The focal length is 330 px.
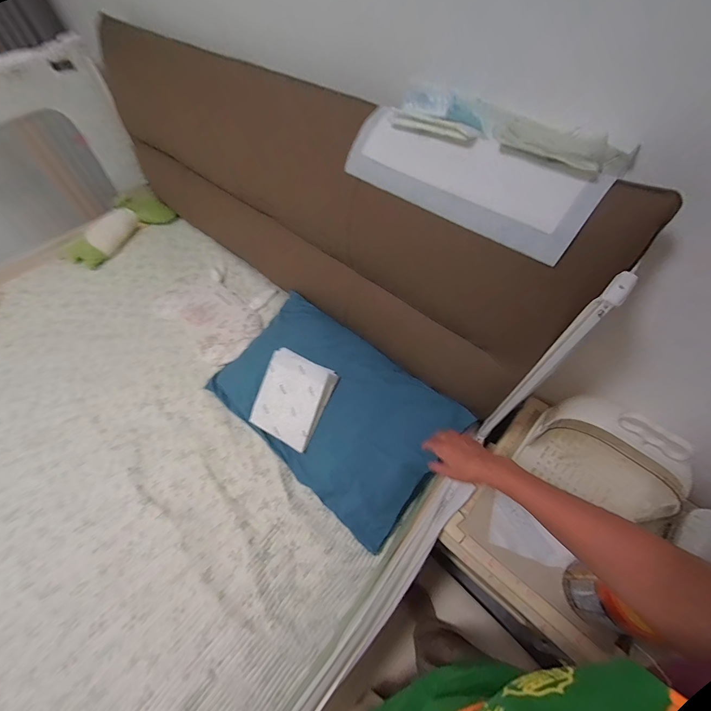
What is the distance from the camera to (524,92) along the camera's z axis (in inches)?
21.32

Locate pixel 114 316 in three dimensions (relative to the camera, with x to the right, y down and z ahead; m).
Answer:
(-0.851, -0.134, 1.136)

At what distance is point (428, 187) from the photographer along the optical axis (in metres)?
0.600

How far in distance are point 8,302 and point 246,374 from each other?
0.954 meters

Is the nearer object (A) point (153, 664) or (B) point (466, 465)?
(B) point (466, 465)

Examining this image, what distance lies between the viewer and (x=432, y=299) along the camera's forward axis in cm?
74.2

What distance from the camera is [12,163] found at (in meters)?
1.528

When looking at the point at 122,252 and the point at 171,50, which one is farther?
the point at 122,252

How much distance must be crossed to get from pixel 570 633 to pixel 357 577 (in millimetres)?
454

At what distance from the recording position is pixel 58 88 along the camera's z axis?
3.677ft

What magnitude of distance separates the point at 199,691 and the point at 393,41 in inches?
56.85

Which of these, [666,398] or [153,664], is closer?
[153,664]

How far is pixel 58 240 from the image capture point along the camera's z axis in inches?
51.31

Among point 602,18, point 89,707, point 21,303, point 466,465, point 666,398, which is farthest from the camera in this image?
point 21,303

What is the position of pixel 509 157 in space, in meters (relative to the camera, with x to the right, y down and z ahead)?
(0.245, -0.315, 0.539)

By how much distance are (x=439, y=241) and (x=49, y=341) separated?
1.276 metres

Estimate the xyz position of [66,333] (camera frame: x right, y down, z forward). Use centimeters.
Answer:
(-98.8, -7.4, 109.5)

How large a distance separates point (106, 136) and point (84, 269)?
520 mm

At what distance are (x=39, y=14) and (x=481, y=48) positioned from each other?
1.883m

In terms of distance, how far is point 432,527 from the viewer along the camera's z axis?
0.824 m

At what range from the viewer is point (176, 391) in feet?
3.220

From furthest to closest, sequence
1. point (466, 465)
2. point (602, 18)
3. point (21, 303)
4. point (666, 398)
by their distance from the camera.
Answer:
point (21, 303)
point (666, 398)
point (466, 465)
point (602, 18)

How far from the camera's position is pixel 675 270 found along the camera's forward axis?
1.909 ft
